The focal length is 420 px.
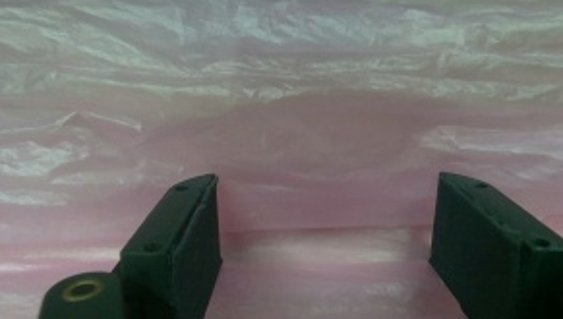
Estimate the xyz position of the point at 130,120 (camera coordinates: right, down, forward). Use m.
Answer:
(-0.055, -0.014, 0.156)

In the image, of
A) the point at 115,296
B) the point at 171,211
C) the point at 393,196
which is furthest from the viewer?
the point at 393,196

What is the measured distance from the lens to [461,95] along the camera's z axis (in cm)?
14.9

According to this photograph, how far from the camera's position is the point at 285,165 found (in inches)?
5.61

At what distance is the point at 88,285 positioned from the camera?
0.067 metres

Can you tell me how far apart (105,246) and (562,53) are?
0.179 m

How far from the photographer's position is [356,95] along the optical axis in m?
0.149

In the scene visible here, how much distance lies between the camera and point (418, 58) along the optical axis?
0.155 metres

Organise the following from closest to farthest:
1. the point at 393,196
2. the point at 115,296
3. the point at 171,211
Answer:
the point at 115,296, the point at 171,211, the point at 393,196

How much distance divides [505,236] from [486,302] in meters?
0.015

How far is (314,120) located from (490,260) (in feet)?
0.267

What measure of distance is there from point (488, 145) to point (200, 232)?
104mm

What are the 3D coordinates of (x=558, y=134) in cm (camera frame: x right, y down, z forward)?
(9.5, -0.9, 14.2)

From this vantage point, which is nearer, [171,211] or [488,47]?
[171,211]

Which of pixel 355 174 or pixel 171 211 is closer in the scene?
pixel 171 211

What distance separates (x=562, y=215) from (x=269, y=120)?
4.06 inches

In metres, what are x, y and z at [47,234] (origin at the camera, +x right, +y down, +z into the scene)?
(-0.080, 0.026, 0.145)

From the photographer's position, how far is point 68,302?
0.063 meters

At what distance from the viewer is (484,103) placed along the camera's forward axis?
0.148 m

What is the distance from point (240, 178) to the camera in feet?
0.476

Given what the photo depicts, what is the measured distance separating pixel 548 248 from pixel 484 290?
0.017 m

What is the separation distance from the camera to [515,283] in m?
0.070

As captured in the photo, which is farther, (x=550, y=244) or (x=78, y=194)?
(x=78, y=194)
